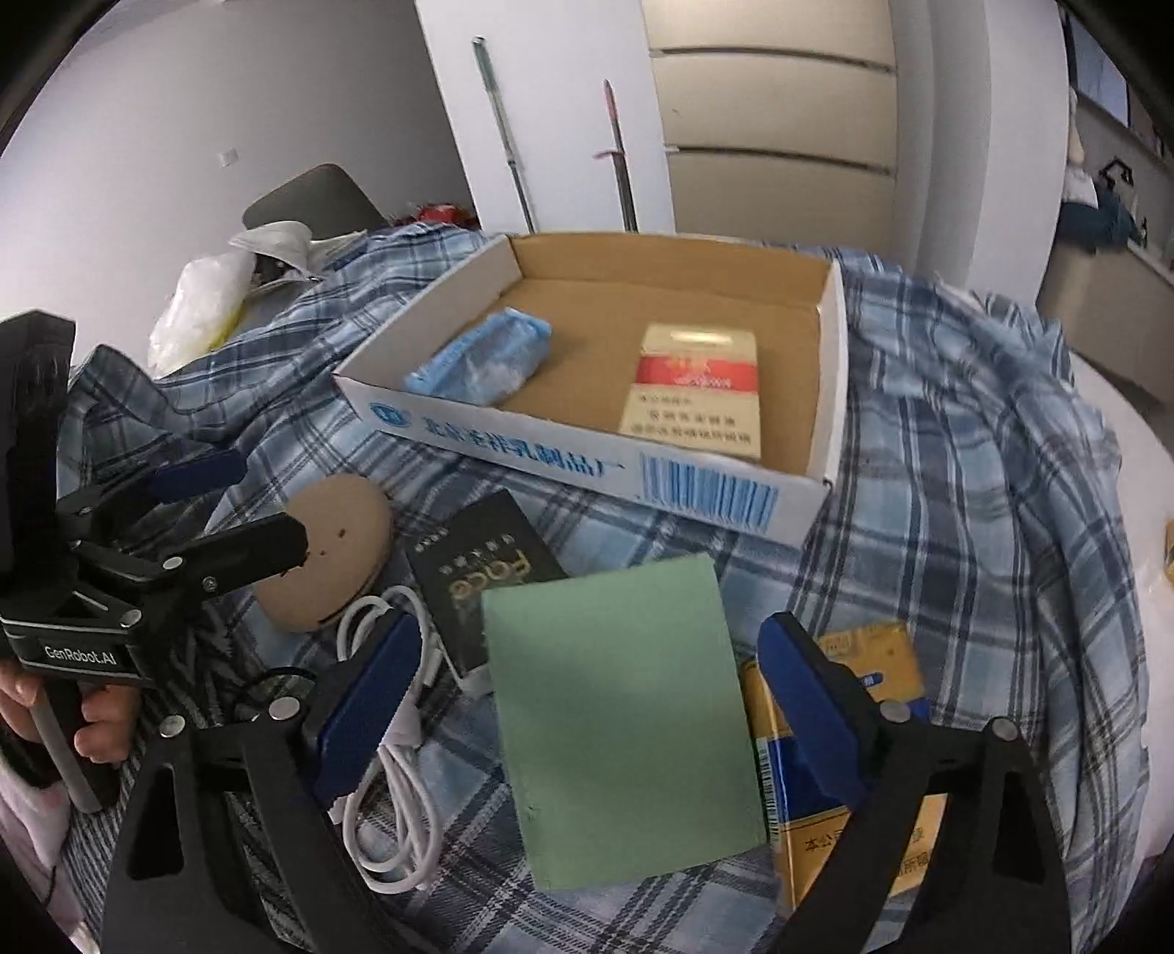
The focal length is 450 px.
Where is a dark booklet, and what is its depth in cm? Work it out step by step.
Position in the image: (486, 548)
Endpoints: (433, 624), (552, 555)
Size in the image = √((552 − 433)² + (624 − 555)²) = 138 px
Actual size ≈ 4.6 cm
Distance from the camera = focal length × actual size ÷ size in the image = 450 × 4.6 ÷ 138 = 15.0 cm
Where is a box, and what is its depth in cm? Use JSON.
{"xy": [605, 286], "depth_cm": 29.5}
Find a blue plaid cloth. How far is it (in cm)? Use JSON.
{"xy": [972, 518], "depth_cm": 14.2}
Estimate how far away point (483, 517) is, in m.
0.163
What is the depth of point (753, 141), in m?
0.686
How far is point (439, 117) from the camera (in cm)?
235.8
